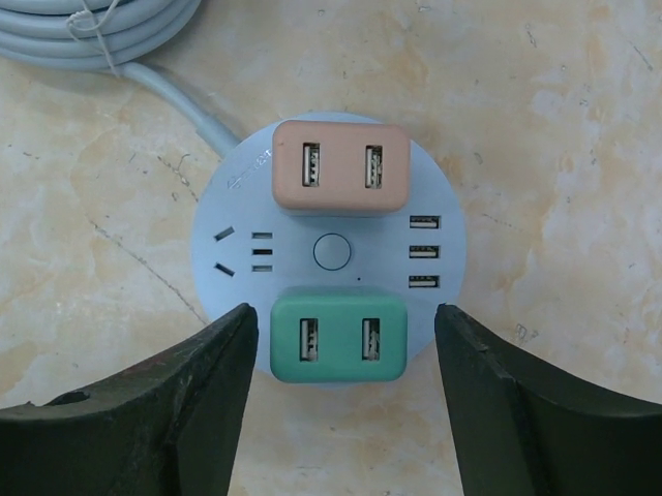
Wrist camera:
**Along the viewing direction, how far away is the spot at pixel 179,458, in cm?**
8.4

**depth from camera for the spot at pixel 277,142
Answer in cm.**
12.8

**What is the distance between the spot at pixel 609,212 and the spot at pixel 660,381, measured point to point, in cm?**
9.3

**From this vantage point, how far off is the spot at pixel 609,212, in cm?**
20.9

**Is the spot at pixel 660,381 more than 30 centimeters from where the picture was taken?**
no

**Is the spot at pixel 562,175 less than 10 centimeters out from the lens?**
no

